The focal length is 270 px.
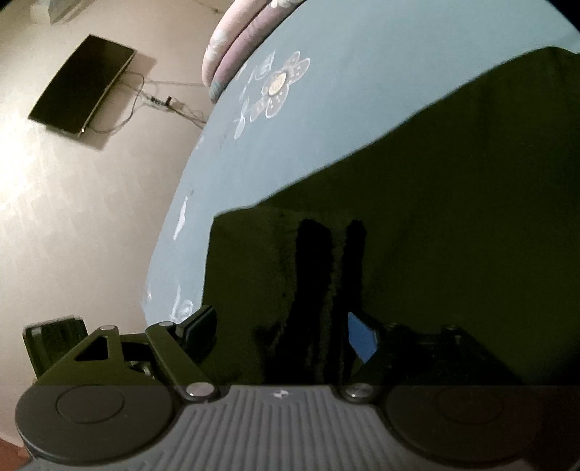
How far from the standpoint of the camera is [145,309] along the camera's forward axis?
31.08 inches

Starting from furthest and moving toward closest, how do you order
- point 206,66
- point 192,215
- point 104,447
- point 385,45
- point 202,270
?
1. point 206,66
2. point 192,215
3. point 202,270
4. point 385,45
5. point 104,447

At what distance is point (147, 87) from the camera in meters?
1.348

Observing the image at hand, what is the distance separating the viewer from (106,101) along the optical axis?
1215mm

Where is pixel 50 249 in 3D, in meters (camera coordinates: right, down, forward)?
(-1.315, 0.005, 1.106)

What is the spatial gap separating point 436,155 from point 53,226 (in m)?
1.699

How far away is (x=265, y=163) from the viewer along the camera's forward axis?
0.326 metres

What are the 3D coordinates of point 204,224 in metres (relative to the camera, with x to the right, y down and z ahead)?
(-0.141, -0.044, 0.474)

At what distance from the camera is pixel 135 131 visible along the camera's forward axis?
4.403 feet

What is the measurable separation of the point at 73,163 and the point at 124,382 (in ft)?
5.539

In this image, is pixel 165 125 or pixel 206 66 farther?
pixel 165 125

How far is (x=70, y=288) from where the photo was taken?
1170mm

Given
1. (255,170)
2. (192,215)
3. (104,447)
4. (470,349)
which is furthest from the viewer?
(192,215)

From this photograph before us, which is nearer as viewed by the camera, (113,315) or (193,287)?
(193,287)

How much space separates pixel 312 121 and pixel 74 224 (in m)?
1.514

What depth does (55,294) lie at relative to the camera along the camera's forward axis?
1.117 metres

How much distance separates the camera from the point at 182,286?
48.5cm

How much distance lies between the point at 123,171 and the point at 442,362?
1658mm

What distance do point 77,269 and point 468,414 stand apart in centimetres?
166.6

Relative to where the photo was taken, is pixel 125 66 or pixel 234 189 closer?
pixel 234 189

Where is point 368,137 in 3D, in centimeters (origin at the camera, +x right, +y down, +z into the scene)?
(6.5, -8.4, 18.3)

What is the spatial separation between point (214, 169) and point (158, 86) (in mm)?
1388

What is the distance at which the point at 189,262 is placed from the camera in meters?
0.481
